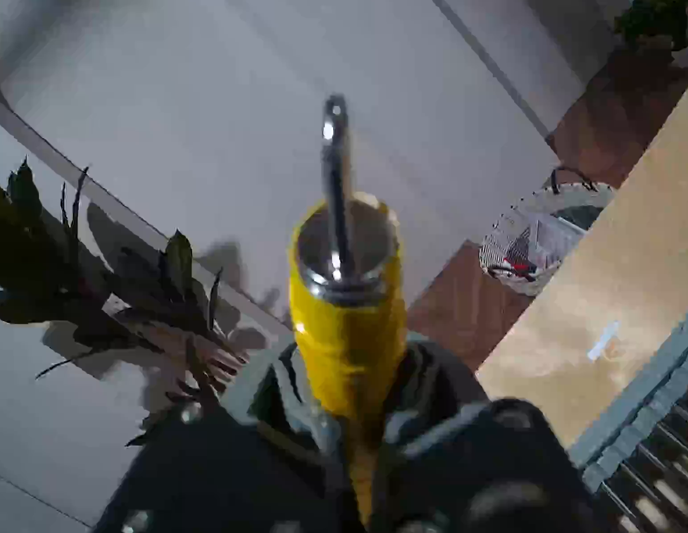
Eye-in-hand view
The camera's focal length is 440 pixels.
- Compare the depth of pixel 591,187 and pixel 82,406; which is closer to the camera? Reply in plain English.
- Looking at pixel 591,187 and pixel 82,406, the camera sits closer to pixel 591,187.
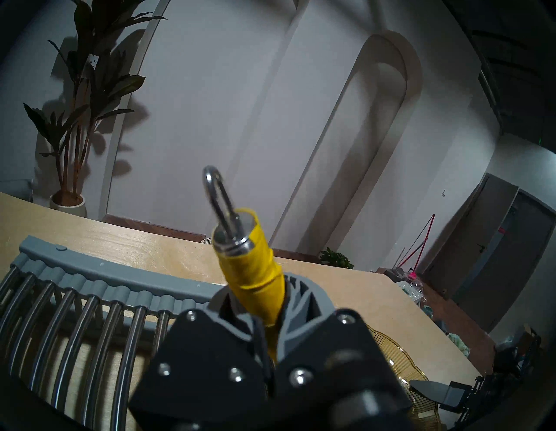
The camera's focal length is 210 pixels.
- Compare the depth of pixel 411,325 and pixel 449,244; which is closer to the camera? Reply in plain English.
- Looking at pixel 411,325 and pixel 449,244, the camera sits closer to pixel 411,325.
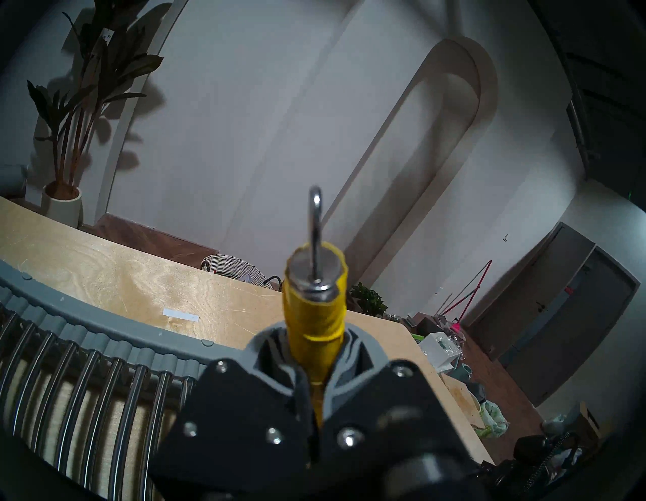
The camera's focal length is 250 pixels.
- Compare the depth of pixel 546,267 and pixel 121,365; which is closer to the camera? Reply in plain English.
- Looking at pixel 546,267 and pixel 121,365, the camera sits closer to pixel 121,365.
